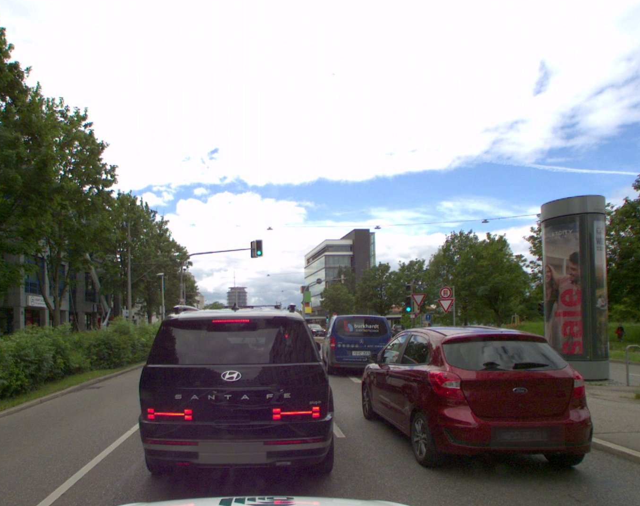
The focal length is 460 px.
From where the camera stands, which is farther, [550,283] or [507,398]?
[550,283]

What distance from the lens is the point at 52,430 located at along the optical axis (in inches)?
250

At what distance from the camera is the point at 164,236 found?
55.1m

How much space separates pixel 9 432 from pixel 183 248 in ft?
166

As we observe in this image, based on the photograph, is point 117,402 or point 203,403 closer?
point 203,403

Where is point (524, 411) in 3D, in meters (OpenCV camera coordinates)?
(1.90, 1.50, 4.51)

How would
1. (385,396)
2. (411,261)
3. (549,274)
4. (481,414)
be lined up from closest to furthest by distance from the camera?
1. (481,414)
2. (385,396)
3. (549,274)
4. (411,261)

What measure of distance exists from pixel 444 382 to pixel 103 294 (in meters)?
38.1

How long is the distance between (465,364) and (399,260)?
57.7m

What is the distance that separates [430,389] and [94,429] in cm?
507

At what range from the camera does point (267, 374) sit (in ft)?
12.3

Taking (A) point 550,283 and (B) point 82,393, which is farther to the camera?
(A) point 550,283

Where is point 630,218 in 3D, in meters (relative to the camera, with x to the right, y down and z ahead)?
(20.41, -1.91, 35.06)

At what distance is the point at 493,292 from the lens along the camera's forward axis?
4485 centimetres

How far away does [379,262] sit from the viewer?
225 feet

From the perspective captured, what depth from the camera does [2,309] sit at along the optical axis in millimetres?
33421

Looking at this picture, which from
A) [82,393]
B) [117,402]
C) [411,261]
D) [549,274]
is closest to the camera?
[117,402]

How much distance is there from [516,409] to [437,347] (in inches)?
37.8

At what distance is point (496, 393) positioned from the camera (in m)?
4.52

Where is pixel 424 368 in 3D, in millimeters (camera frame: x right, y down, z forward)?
(1142, 1304, 5276)

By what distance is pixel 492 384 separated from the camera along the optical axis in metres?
4.53

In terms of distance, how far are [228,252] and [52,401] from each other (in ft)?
59.4

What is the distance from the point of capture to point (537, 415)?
14.8 feet
